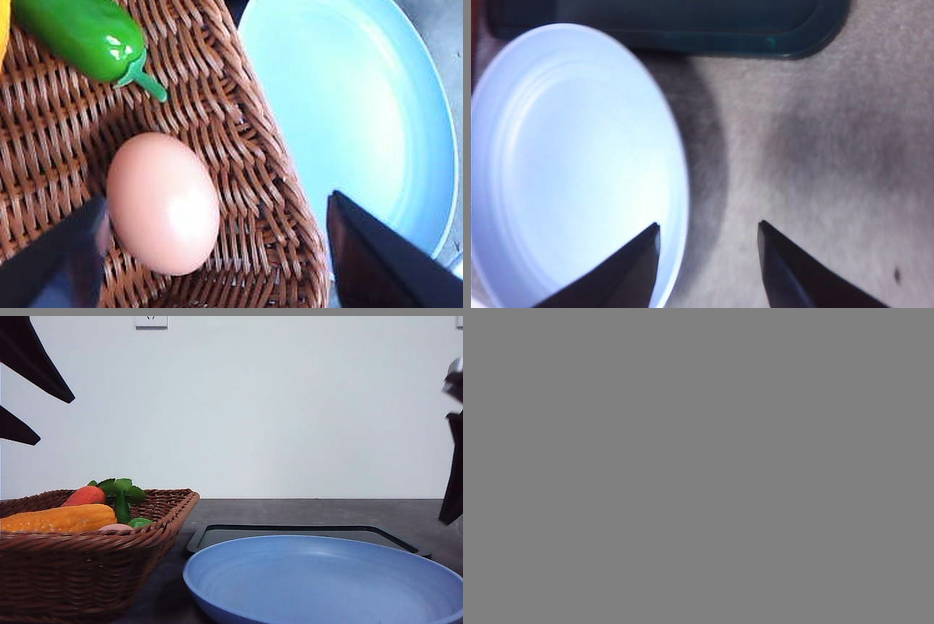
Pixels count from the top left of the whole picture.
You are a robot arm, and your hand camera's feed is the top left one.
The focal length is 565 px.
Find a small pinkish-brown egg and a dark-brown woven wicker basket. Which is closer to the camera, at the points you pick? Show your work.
Small pinkish-brown egg: pixel (164, 202), depth ≈ 22.0 cm
Dark-brown woven wicker basket: pixel (233, 121), depth ≈ 24.8 cm
Compare the depths: 22.0 < 24.8
Closer to the camera: small pinkish-brown egg
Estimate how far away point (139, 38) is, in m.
0.236
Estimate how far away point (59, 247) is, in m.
0.099
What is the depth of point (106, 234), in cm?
12.0
